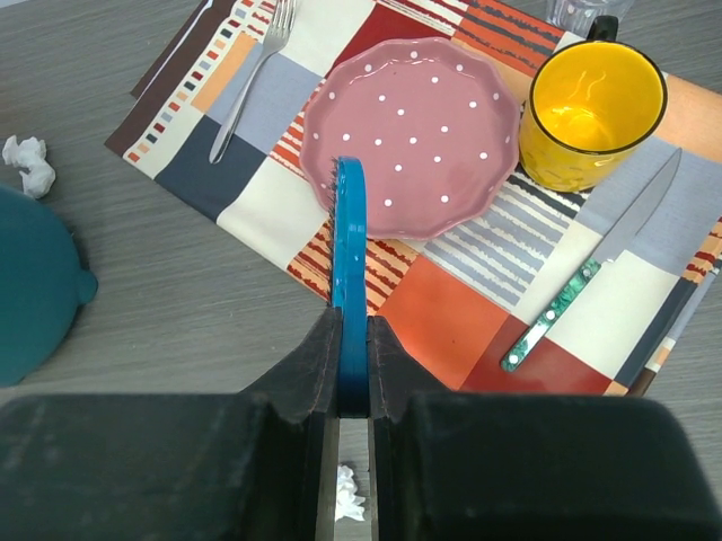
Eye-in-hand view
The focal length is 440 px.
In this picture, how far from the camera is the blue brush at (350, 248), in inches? 6.2 inches
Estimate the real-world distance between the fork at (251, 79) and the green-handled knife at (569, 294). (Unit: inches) 14.6 inches
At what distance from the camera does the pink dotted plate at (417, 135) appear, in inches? 15.9 inches
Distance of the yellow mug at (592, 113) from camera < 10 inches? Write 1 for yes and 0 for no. 0
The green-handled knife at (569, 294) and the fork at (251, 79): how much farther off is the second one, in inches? 4.0 inches
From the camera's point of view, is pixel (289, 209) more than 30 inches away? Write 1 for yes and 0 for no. 0
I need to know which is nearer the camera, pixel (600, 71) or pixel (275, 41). Pixel (600, 71)
